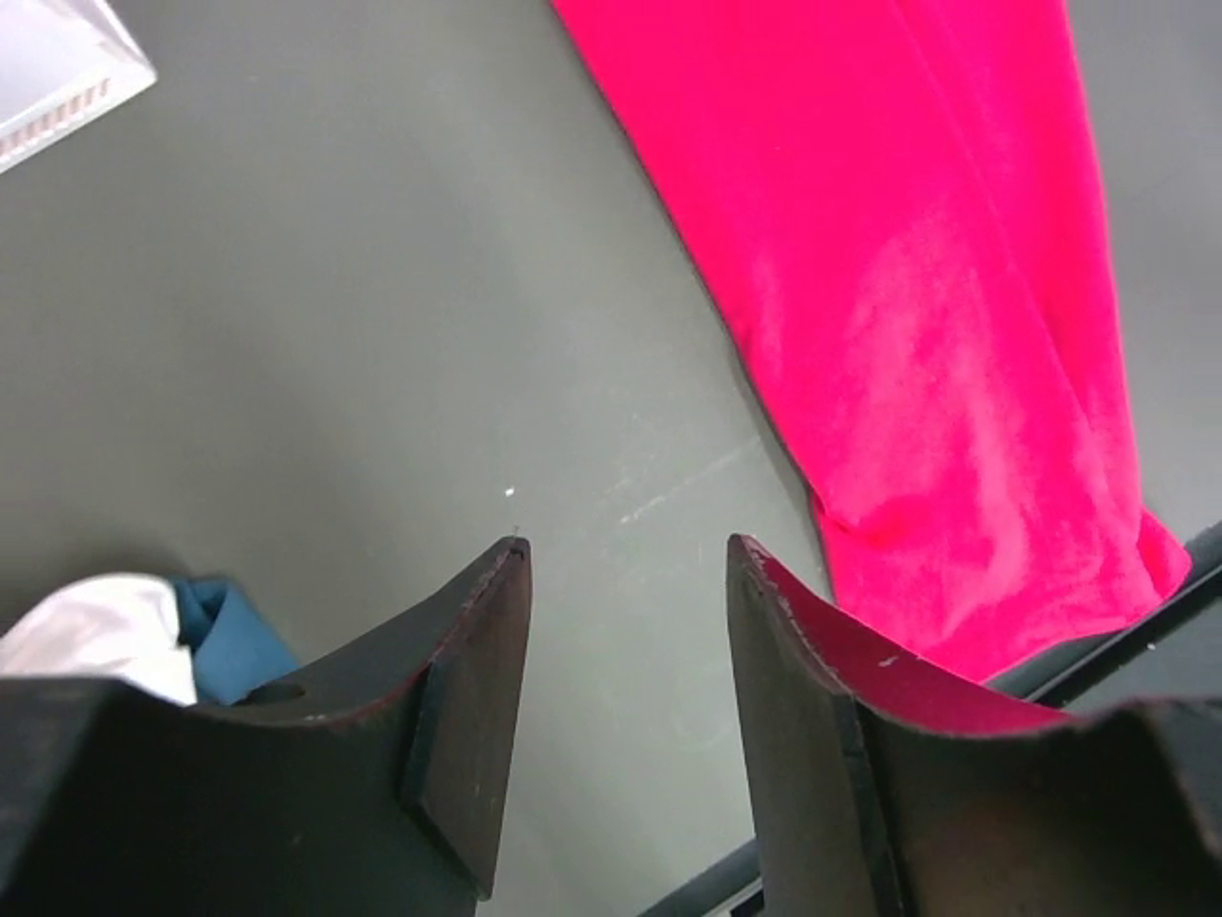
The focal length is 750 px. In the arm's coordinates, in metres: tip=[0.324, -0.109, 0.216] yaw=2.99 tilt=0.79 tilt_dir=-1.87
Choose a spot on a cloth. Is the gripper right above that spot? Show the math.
Cloth: at (871, 170)
Where the gripper would land: (565, 460)
Gap right in the picture: about 0.138 m
Gap up in the picture: about 0.130 m
Picture right, in the arm's axes = (cos(yaw), sin(yaw)) = (cos(2.99), sin(2.99)) = (-0.989, 0.151)
Picture up, in the arm's axes = (-sin(yaw), cos(yaw)) = (-0.151, -0.989)
Move = gap right * picture right + gap up * picture up = 0.138 * (-0.989, 0.151) + 0.130 * (-0.151, -0.989) = (-0.156, -0.108) m
Target = tip + move = (0.324, -0.109) + (-0.156, -0.108) = (0.168, -0.217) m
Distance to move = sqrt((-0.156)^2 + (-0.108)^2) = 0.190 m
Lined up (within 0.02 m)? 0.190 >= 0.02, so no
